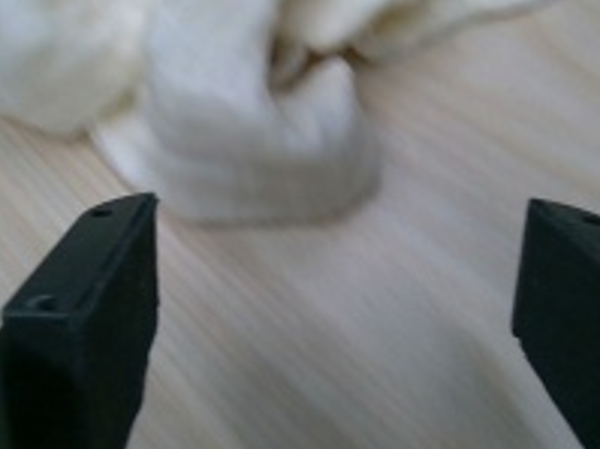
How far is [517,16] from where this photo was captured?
160 mm

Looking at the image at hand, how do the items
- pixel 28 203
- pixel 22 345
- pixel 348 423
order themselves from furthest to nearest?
pixel 28 203
pixel 348 423
pixel 22 345

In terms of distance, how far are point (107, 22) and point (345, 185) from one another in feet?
0.207

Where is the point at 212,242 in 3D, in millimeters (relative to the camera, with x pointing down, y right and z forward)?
(4, -18, 136)

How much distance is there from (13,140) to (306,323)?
82 mm

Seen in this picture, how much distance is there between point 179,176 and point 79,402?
0.077 meters

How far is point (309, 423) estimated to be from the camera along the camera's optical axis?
11.8cm

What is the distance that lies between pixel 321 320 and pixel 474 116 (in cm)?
5.9

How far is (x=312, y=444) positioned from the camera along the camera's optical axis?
116mm

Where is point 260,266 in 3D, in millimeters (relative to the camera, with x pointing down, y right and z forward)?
(8, -8, 133)

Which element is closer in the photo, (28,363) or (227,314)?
(28,363)

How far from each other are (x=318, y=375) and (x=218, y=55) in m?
0.062

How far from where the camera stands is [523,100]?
14.8cm

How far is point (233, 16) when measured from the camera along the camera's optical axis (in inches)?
4.89

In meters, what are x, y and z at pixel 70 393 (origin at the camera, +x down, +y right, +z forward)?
(0.016, -0.022, 0.061)

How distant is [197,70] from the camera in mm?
120

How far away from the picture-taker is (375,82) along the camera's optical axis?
0.500ft

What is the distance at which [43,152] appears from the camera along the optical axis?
0.149m

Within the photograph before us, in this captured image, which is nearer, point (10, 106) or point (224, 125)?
point (224, 125)

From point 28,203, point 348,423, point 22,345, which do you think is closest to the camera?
point 22,345

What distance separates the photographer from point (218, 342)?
4.95 inches

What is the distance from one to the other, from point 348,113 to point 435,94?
2.9 centimetres

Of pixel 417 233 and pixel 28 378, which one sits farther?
pixel 417 233
